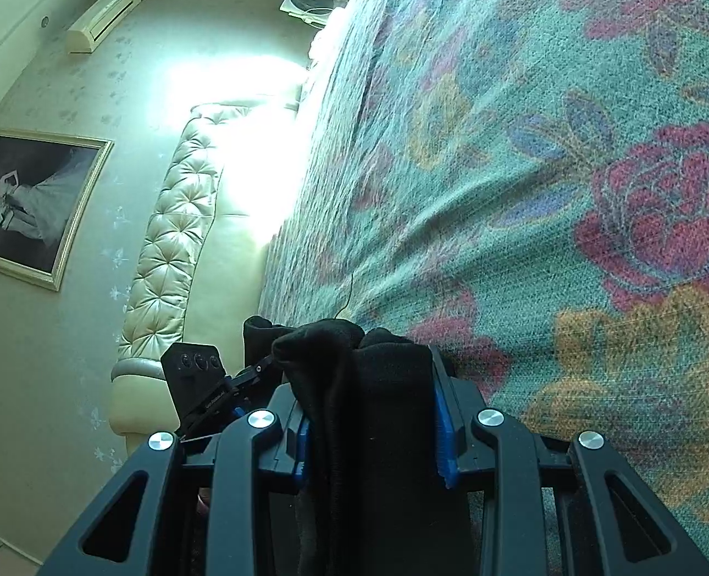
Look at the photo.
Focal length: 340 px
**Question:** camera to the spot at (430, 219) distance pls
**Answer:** Around 17.6 cm

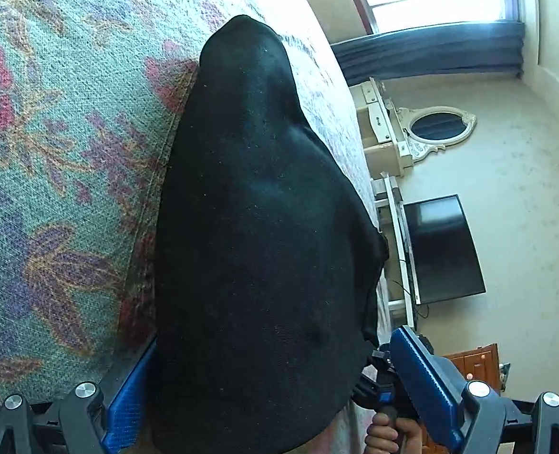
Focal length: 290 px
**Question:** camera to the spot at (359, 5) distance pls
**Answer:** Around 229.7 cm

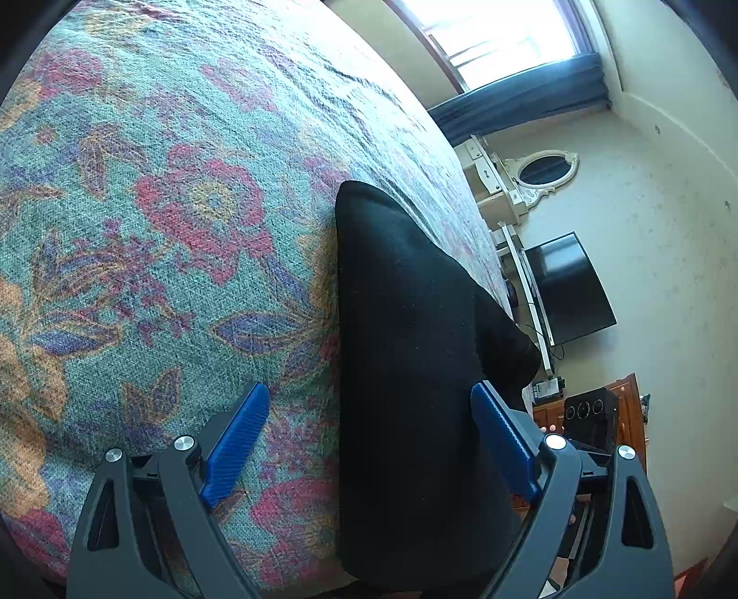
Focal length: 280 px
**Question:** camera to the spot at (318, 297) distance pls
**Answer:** Around 15.2 cm

